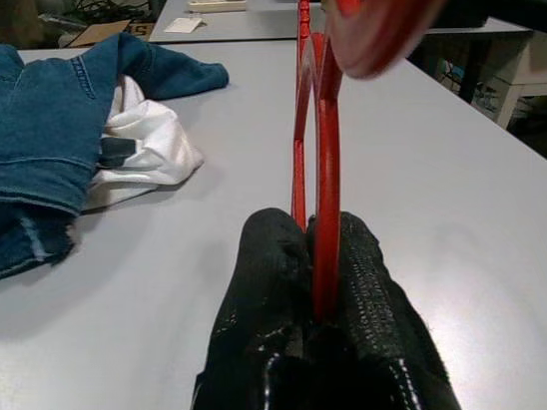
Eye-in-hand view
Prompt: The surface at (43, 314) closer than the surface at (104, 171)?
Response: Yes

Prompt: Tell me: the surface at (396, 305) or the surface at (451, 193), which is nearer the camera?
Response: The surface at (396, 305)

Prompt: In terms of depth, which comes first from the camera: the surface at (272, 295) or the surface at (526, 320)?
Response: The surface at (272, 295)

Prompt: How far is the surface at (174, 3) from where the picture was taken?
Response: 94.7cm

